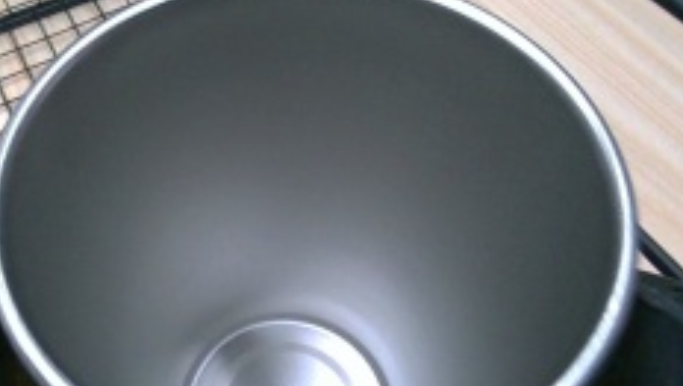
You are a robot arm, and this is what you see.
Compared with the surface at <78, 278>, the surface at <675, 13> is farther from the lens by 1.0 in.
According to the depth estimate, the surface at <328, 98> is 4.2 in from the camera.
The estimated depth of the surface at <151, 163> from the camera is 4.0 in.
